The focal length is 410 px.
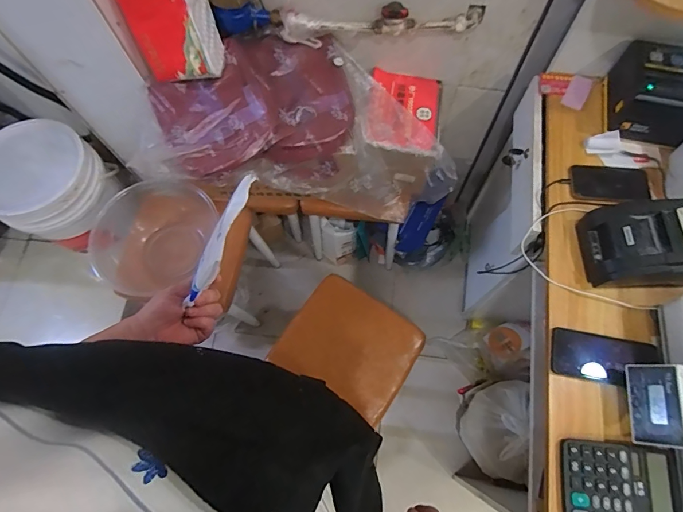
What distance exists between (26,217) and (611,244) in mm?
1313

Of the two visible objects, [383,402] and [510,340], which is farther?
[510,340]

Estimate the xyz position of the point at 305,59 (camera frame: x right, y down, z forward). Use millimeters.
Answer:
(-78, -429, 914)

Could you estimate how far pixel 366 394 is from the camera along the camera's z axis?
0.93m

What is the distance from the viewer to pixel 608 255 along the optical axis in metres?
0.64

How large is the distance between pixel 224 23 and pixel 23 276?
1.16 metres

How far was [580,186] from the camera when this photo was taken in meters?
0.75

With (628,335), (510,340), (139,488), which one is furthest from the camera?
(510,340)

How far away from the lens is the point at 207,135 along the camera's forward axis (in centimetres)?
87.9

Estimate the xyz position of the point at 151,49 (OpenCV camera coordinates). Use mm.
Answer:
(-366, -397, 817)

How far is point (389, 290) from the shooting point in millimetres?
1512

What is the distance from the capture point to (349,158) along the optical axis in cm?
92.0

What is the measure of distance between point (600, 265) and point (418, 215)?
641 millimetres

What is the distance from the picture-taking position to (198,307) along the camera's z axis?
19.81 inches

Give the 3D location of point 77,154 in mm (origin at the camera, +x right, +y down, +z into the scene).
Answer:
(-687, -264, 1106)

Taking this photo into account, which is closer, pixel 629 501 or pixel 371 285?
pixel 629 501

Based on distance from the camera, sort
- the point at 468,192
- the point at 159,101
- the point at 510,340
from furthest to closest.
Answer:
the point at 468,192, the point at 510,340, the point at 159,101

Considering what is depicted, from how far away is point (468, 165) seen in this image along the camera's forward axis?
1343 millimetres

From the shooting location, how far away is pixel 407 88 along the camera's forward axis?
1.01 metres

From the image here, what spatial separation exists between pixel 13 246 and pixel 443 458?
1.60 m

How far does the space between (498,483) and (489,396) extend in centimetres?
25.5

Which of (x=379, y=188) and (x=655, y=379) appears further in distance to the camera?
(x=379, y=188)

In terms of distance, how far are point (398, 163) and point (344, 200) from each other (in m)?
0.16
